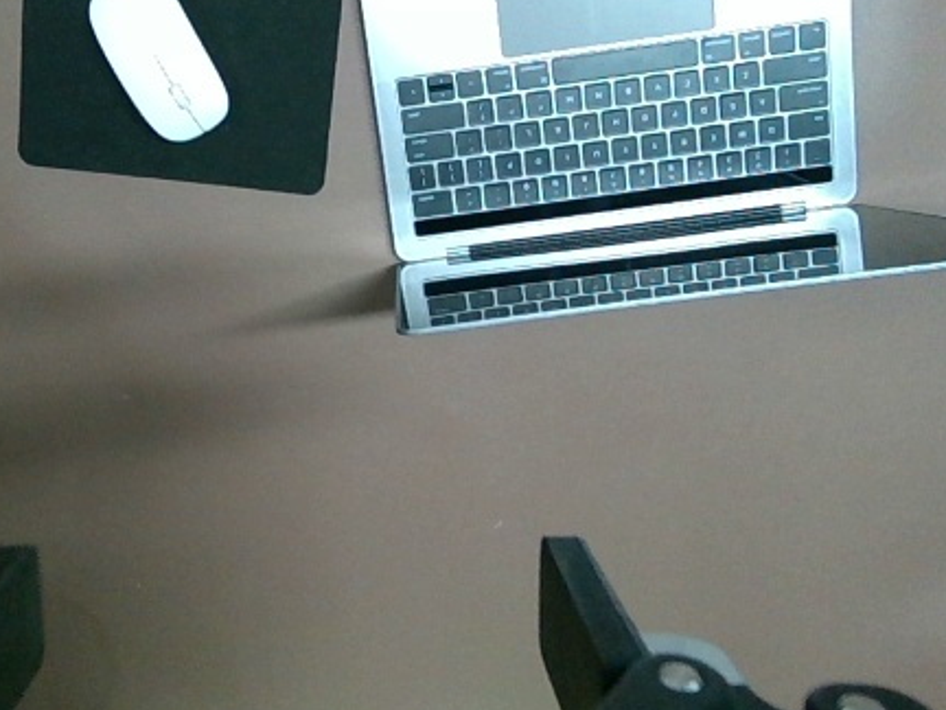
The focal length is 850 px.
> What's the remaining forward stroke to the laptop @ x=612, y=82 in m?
0.388 m
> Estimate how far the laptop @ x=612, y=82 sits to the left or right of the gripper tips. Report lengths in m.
right 0.177 m
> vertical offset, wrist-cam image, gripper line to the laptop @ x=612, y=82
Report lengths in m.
up 0.129 m
